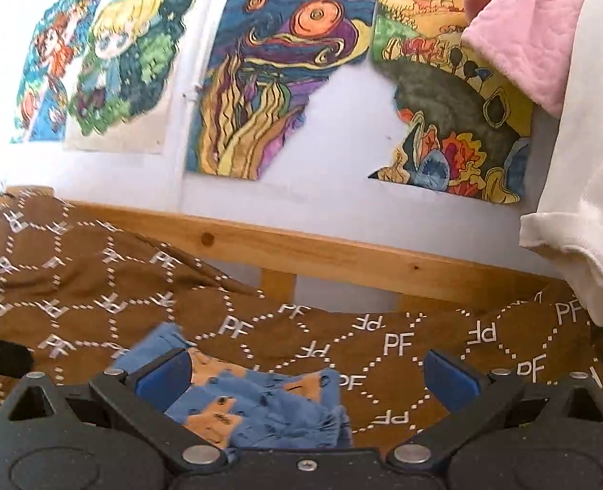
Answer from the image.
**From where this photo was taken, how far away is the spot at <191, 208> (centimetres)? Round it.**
Close to 56 centimetres.

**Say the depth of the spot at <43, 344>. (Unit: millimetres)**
284 millimetres, roughly.

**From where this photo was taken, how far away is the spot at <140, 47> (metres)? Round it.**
Around 0.54 metres.

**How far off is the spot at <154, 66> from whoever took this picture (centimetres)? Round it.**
Looks like 54 centimetres.

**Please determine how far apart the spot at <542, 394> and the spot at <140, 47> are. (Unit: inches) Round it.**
28 inches or so.

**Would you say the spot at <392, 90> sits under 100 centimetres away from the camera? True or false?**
true

